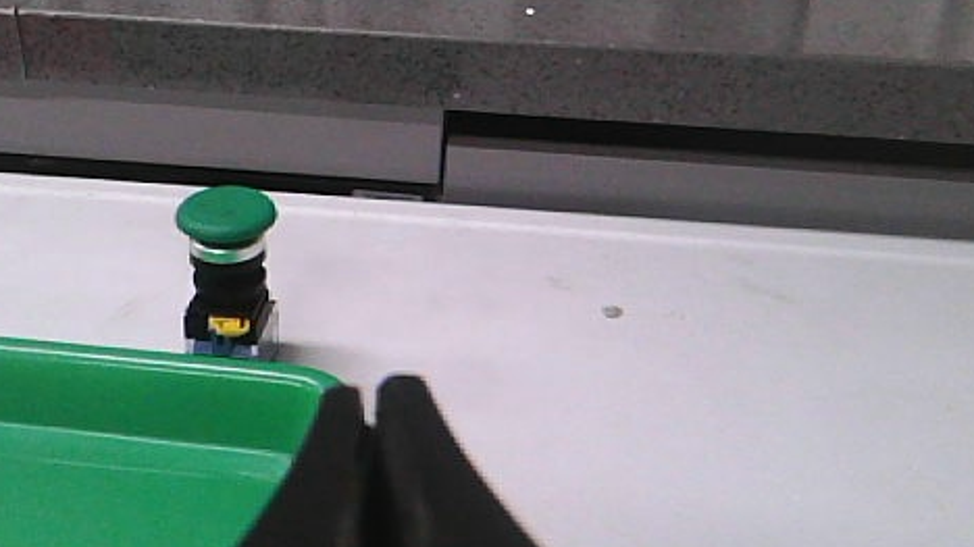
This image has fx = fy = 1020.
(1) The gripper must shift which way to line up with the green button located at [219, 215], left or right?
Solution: Left
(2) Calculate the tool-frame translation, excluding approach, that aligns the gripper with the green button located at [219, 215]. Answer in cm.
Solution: Left by 6.0 centimeters and down by 7.8 centimeters
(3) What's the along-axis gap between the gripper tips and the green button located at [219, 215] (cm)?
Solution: 26.0 centimeters
